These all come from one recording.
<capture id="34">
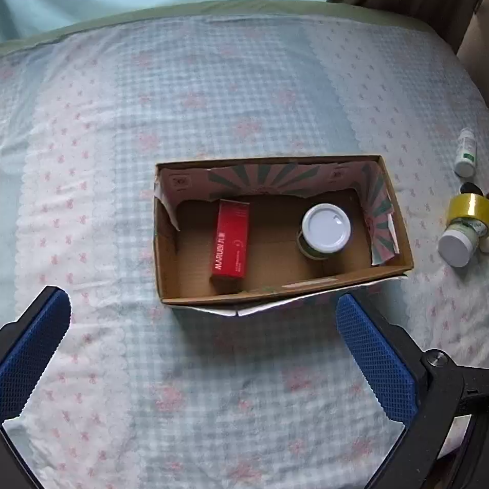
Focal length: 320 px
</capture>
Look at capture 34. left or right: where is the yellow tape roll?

right

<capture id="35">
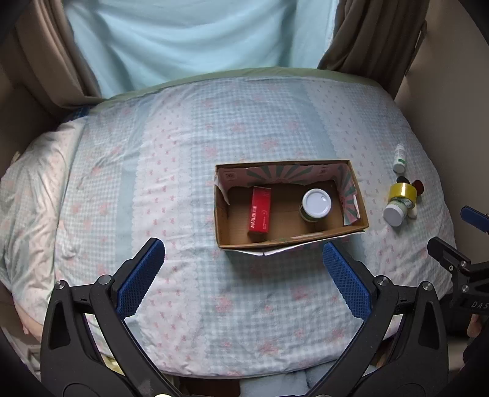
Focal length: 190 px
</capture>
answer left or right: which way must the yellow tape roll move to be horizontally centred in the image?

left

